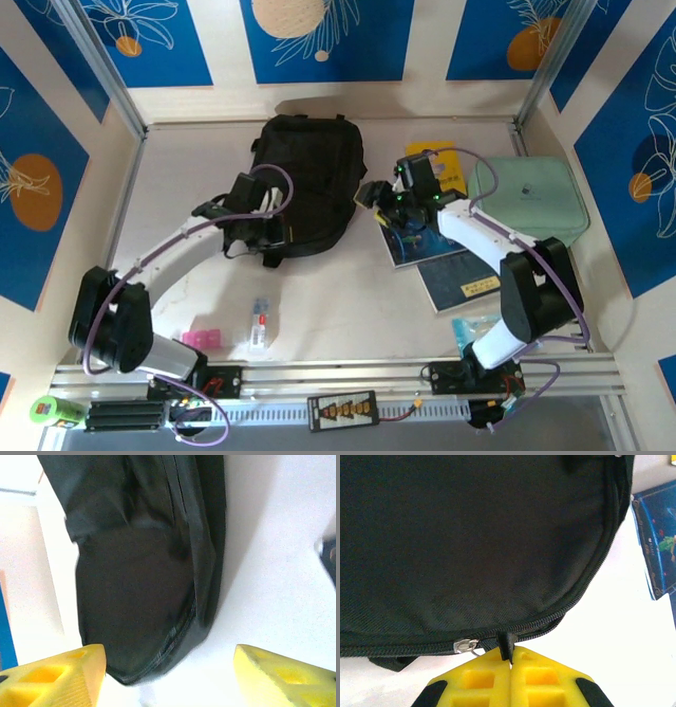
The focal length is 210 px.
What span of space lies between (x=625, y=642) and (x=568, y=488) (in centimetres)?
22.5

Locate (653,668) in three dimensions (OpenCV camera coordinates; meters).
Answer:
(0.231, 0.143, 0.327)

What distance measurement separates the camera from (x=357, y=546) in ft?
0.453

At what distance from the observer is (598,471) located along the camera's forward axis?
228 millimetres

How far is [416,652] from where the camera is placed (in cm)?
11.9

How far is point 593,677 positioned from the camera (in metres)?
0.268

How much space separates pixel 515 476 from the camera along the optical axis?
19.3cm

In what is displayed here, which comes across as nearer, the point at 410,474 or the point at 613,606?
the point at 410,474

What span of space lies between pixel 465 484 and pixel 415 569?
0.083 metres

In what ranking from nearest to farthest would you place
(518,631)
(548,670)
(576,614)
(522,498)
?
1. (548,670)
2. (518,631)
3. (522,498)
4. (576,614)

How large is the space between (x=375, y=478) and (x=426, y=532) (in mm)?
51

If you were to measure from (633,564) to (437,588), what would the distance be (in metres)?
0.261

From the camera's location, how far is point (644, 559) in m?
0.292

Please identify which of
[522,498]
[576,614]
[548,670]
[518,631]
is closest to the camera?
[548,670]

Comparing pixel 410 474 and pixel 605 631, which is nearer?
pixel 410 474

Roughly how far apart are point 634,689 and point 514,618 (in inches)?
11.17

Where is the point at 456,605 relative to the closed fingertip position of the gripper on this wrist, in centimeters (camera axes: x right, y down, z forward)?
(-3.9, -1.6, 5.4)

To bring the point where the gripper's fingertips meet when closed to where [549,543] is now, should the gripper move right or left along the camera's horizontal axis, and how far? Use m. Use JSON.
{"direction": "right", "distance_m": 0.035}

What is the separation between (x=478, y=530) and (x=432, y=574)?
5.1 centimetres

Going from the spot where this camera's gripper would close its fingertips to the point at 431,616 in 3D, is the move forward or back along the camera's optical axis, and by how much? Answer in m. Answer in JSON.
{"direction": "forward", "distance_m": 0.044}

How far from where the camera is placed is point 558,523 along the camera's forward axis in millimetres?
189

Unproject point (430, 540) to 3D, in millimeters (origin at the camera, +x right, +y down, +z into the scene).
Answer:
(-60, -30, 157)

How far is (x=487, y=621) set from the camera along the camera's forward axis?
0.145 m

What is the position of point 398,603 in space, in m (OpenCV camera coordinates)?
(-0.073, 0.016, 0.136)

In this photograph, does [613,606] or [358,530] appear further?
[613,606]

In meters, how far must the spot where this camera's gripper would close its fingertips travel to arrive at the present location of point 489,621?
0.054

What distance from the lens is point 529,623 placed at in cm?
13.9
